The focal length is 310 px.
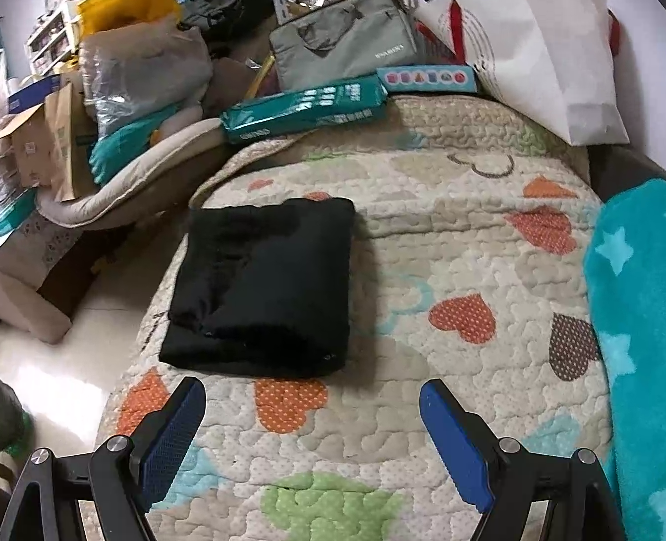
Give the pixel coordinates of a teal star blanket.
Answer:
[658,352]

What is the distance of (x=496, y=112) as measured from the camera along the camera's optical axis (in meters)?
0.492

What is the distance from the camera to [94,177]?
0.587m

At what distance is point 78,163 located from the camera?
1.852 ft

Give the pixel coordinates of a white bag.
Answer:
(539, 50)

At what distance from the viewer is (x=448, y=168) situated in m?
0.441

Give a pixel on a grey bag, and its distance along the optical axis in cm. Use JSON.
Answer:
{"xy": [346, 50], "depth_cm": 62.5}

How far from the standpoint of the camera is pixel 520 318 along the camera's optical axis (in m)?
0.249

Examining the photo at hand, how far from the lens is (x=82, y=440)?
505 mm

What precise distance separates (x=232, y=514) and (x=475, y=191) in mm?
459

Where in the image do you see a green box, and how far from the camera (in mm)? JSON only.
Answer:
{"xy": [306, 109], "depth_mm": 514}

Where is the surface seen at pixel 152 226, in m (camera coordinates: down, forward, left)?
(-0.226, 1.246, 0.843)

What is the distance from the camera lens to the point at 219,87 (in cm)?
73.0

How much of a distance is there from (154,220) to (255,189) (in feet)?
3.558

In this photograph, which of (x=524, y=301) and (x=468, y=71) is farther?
(x=468, y=71)

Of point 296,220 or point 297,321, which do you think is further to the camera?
point 296,220

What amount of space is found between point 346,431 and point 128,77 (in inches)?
34.82

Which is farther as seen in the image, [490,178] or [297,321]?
[490,178]

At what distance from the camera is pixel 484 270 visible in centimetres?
29.8

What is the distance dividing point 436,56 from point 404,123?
236 mm

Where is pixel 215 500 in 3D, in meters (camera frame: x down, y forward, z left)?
(0.169, 0.164, 0.085)
